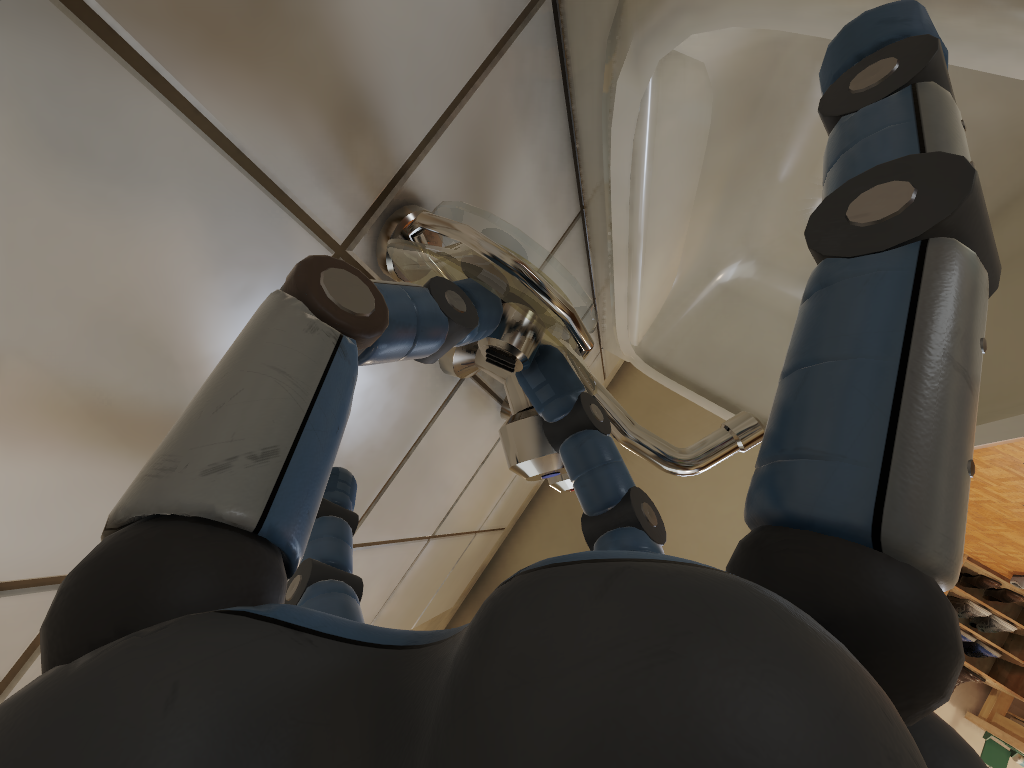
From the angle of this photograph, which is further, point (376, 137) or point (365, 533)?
point (365, 533)

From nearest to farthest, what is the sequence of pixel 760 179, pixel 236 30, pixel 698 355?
pixel 236 30, pixel 760 179, pixel 698 355

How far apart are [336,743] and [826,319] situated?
0.080m

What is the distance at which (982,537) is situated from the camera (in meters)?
2.505

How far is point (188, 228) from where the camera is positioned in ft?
0.434

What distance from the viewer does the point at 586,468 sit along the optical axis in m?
0.156

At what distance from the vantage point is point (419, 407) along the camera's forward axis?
30.0 cm

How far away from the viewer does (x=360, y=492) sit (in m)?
0.295

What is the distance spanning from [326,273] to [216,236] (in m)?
0.079

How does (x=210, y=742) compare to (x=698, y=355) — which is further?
(x=698, y=355)

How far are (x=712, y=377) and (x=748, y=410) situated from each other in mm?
56

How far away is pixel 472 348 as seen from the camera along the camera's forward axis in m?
0.283

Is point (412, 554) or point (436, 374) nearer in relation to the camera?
point (436, 374)

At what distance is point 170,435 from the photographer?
0.061 meters

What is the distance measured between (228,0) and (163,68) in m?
0.025

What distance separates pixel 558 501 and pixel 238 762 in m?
0.819

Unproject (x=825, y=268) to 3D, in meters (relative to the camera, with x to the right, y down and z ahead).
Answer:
(0.051, -0.019, 0.070)

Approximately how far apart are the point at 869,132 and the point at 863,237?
2.8 cm

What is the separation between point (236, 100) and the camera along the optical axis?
125 mm

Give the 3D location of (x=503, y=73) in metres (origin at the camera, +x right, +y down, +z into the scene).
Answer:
(-0.004, -0.145, 0.203)

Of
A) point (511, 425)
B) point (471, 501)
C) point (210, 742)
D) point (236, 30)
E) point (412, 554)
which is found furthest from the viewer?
point (471, 501)

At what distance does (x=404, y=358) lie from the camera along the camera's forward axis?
0.117 meters

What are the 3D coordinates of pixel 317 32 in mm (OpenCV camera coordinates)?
(-60, -108, 133)
